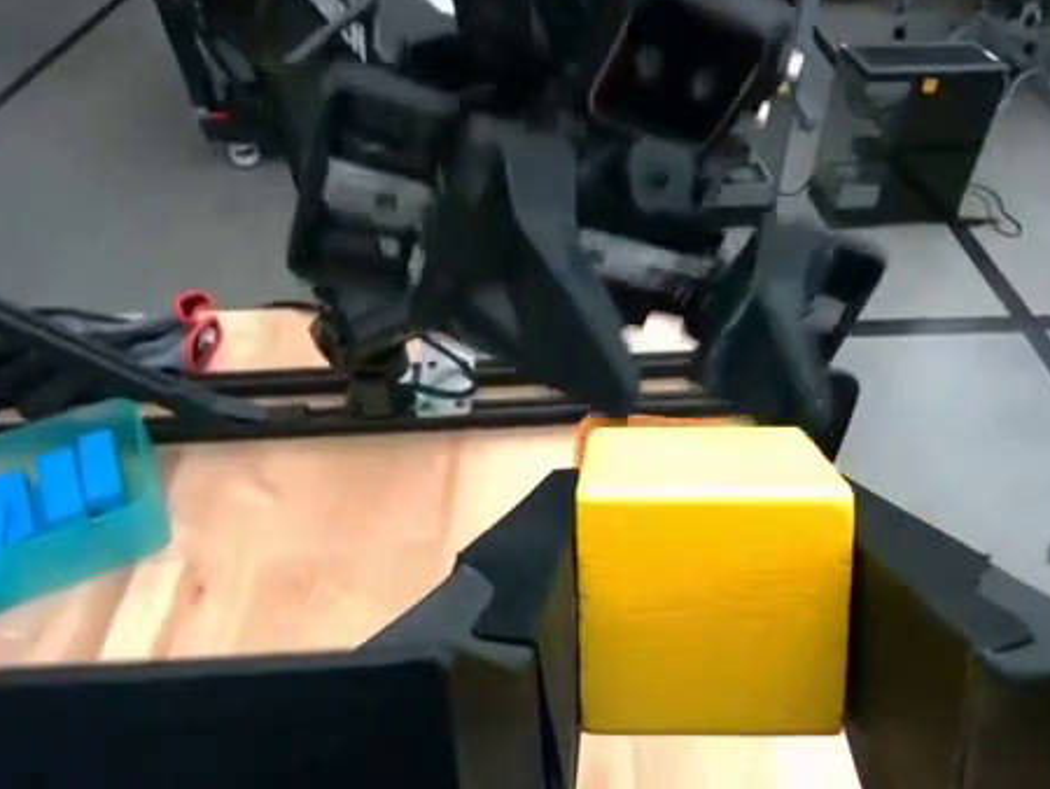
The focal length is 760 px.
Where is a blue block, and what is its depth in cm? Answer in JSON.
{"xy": [106, 498], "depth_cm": 58.4}
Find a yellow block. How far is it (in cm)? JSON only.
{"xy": [712, 503], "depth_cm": 8.5}
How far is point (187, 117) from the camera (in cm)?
287.4
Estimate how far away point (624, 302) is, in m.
0.24
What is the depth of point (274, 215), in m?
2.42
